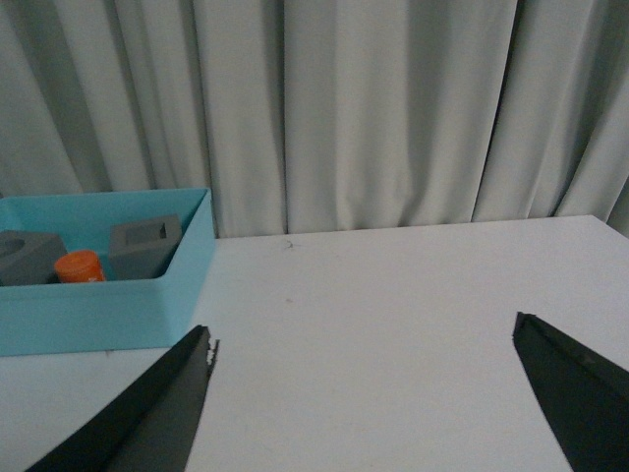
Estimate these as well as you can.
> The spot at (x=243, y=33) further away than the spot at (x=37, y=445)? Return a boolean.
True
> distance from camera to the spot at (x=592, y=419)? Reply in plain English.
It's roughly 7.6 cm from the lens.
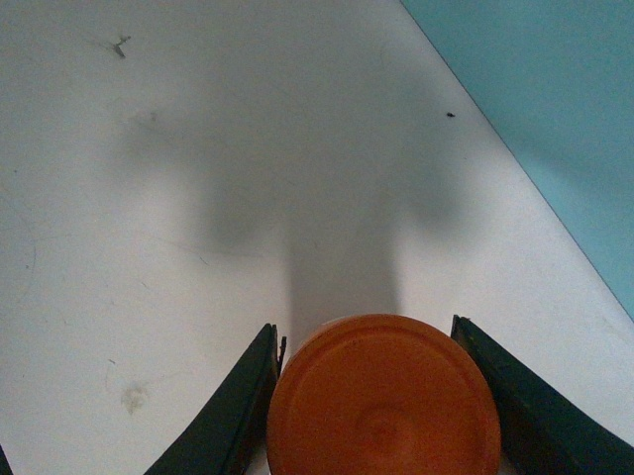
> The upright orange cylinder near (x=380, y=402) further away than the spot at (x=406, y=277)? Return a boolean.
False
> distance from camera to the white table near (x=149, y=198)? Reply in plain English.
It's roughly 15.9 cm from the lens.
